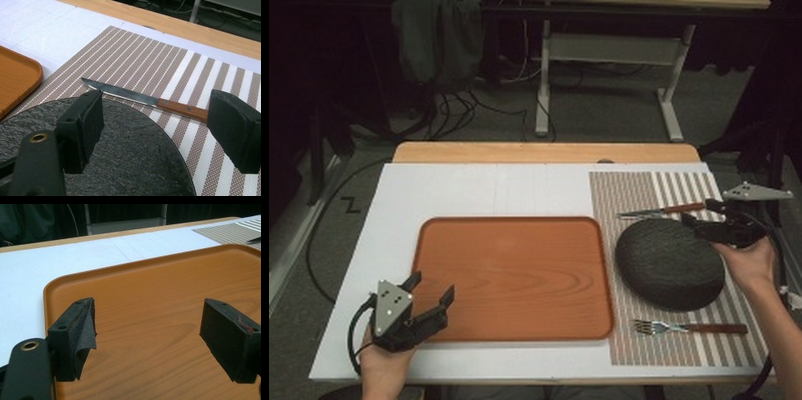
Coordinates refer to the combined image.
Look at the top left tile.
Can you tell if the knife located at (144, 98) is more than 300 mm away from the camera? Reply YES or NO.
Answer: NO
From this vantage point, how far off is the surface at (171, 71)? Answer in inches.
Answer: 10.0 in
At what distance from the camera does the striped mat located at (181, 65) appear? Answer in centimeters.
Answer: 25.9 cm
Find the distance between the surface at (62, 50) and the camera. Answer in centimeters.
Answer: 28.9 cm
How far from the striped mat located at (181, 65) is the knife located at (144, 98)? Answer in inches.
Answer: 3.3 in
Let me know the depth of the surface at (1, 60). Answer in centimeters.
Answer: 26.9 cm
